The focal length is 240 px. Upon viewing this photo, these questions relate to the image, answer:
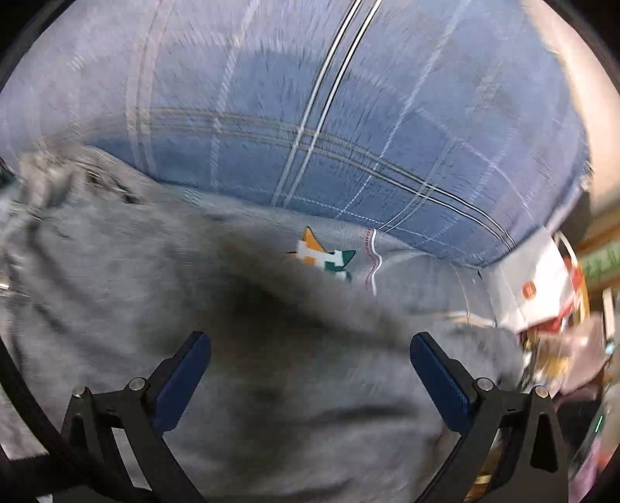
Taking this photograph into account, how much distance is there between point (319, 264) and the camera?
253 millimetres

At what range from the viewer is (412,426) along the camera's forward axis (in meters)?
0.223

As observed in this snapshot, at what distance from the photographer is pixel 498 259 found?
13.31 inches

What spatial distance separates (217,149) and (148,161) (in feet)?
0.200

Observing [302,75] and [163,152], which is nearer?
[302,75]

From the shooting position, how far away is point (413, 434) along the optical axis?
220 mm

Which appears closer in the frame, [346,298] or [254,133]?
[254,133]

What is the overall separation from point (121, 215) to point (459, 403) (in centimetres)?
27.6

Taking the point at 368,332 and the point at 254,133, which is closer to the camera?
the point at 254,133

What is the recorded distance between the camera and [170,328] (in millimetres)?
164

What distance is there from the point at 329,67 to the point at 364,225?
0.546 ft

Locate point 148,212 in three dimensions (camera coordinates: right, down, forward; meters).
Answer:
(-0.153, -0.051, 0.184)

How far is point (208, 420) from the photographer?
0.463 feet

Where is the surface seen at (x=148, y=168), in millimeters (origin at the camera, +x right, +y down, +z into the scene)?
(-134, -81, 153)

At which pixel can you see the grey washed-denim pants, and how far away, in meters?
(155, 294), 0.167 meters

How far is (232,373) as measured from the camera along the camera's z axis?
0.171 meters

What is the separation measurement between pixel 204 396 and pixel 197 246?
5.09 inches

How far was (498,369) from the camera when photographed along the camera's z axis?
0.351 m
